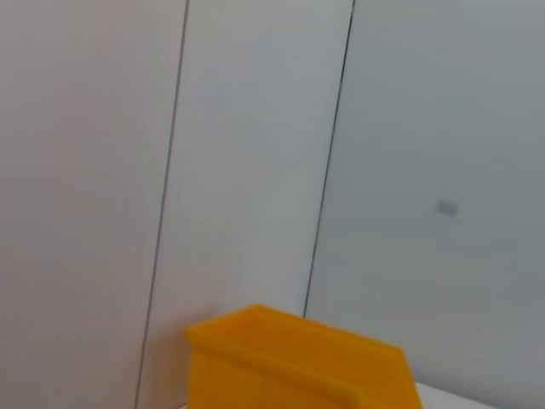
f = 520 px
Prompt: The spot at <56, 32> or the spot at <225, 72>: which one is farther away from the camera?
Response: the spot at <225, 72>

Prompt: So how far away from us is the spot at <174, 310> in this picture?
Response: 0.560 m

Prompt: I'm wondering how far the spot at <225, 72> is from the spot at <287, 219>.
Response: 0.273 m

Prompt: Checking: how far is the spot at <449, 382> from my camera right now?
Response: 0.778 m

Prompt: Say whether the spot at <234, 135> sits closer to the lens than the spot at <287, 219> does. (yes/no)
Response: yes

